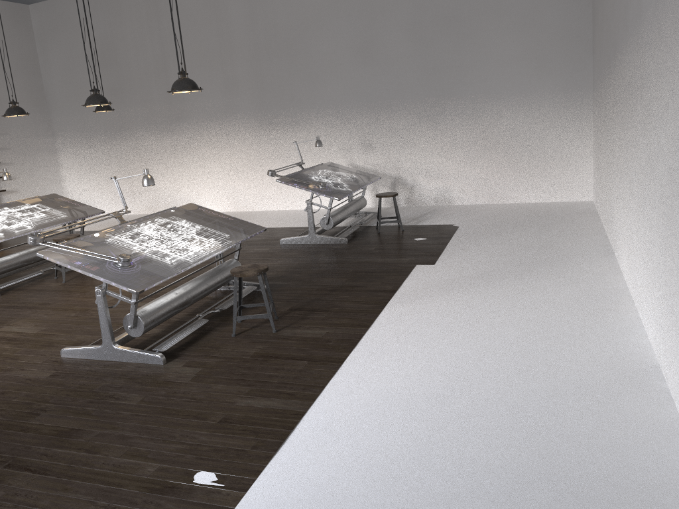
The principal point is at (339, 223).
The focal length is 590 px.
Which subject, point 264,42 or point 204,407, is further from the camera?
point 264,42

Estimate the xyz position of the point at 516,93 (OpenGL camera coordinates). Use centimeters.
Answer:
(276, 203, -914)

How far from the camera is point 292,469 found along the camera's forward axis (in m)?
2.96

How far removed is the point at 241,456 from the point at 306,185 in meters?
4.99

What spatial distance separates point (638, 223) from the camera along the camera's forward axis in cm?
444

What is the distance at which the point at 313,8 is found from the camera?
32.5ft

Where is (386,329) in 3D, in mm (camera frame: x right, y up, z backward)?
(378, -845, -4682)

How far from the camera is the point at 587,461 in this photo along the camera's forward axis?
281cm

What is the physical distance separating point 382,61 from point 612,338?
21.9 feet

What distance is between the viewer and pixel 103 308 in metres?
4.46

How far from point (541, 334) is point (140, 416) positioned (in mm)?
2826

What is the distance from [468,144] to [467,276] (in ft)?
13.7

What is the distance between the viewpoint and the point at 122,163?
11.9m

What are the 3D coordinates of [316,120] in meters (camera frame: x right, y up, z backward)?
(-0.40, 1.81, -10.31)

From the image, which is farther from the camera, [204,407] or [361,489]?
[204,407]

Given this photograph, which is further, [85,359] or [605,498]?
[85,359]

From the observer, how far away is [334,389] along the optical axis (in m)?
3.77

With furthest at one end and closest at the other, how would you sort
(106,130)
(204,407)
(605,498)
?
(106,130)
(204,407)
(605,498)

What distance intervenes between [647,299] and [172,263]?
355 centimetres

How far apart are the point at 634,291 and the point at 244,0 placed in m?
8.18

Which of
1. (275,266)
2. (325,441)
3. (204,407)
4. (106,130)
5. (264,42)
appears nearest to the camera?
(325,441)

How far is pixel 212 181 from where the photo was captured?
11266 mm

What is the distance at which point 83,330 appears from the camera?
5.31 meters
